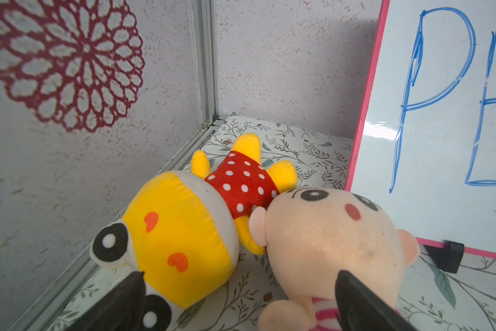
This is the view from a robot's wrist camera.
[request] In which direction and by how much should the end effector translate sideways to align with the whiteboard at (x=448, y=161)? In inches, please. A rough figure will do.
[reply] right: 8 in
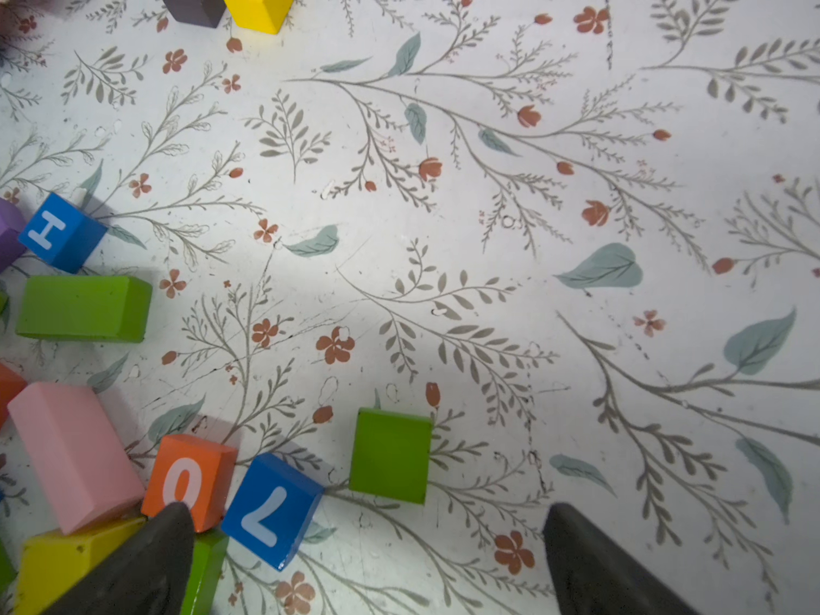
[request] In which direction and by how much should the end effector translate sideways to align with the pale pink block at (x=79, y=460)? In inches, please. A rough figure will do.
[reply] left: 5 in
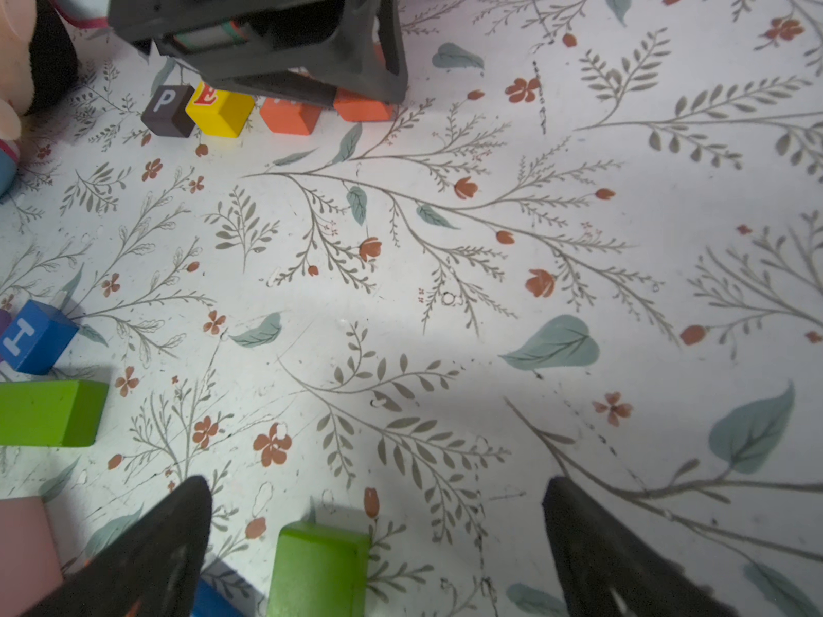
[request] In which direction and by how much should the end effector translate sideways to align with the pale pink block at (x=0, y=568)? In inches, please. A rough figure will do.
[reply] left: 6 in
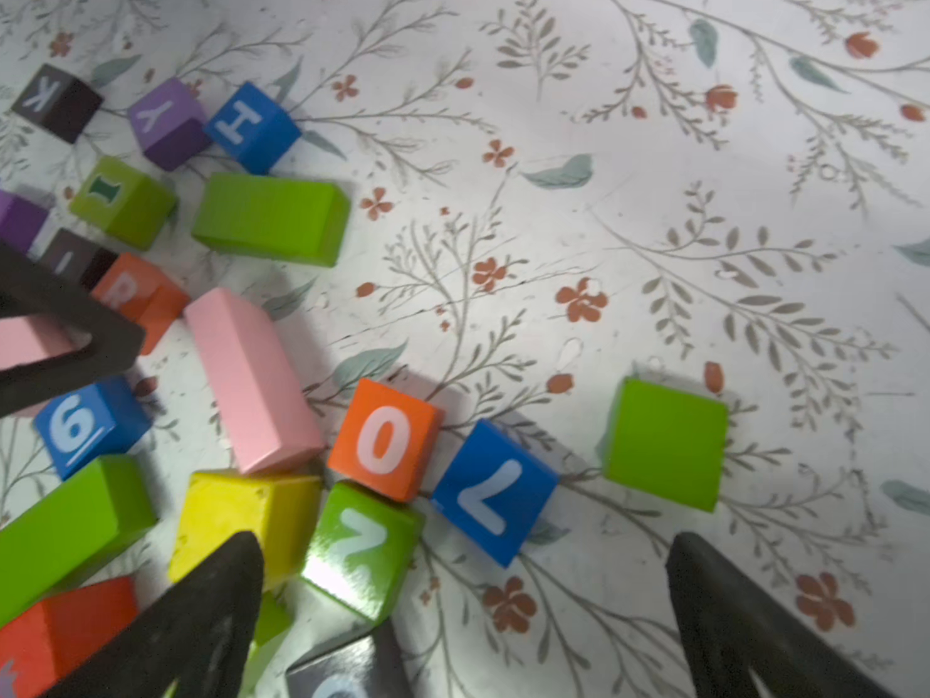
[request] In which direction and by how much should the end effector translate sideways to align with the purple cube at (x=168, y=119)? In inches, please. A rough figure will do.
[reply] left: 6 in
